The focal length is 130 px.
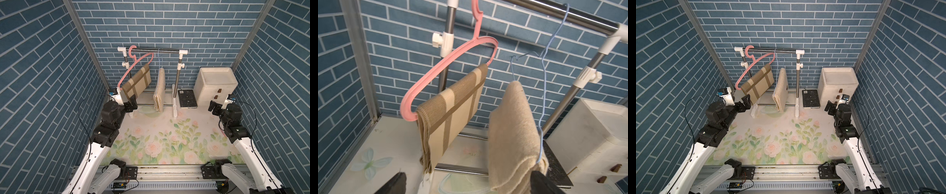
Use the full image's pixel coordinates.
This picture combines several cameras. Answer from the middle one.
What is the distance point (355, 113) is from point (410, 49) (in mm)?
316

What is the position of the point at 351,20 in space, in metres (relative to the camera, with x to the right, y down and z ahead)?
(-0.380, -0.223, 0.396)

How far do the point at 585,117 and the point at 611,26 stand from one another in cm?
35.5

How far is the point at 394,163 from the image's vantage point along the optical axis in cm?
43.7

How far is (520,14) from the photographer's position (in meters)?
0.451

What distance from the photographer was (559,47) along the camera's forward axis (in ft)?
1.704

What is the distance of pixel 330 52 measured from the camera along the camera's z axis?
1.181 ft

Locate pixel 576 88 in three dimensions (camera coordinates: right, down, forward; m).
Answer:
(0.280, -0.022, 0.362)

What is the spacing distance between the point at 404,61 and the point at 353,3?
20.0 centimetres

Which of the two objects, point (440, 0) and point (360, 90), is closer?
point (440, 0)

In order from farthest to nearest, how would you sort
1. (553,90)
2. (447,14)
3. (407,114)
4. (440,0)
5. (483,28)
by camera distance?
(553,90) → (483,28) → (440,0) → (447,14) → (407,114)

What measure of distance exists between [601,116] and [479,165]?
54.0 cm

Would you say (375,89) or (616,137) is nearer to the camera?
(616,137)

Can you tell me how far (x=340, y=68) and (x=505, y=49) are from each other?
1.846 ft

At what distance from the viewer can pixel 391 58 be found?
497 mm

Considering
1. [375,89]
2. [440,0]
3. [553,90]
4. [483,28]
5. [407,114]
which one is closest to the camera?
[407,114]

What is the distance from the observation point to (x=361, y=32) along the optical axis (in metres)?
0.437

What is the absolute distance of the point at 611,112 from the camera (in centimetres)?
60.7

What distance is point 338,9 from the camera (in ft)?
1.202

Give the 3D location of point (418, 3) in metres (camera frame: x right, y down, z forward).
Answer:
(-0.174, -0.279, 0.414)

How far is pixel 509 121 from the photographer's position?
0.370 meters

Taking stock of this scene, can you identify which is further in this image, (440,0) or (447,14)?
(440,0)

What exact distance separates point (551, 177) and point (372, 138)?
73.0cm
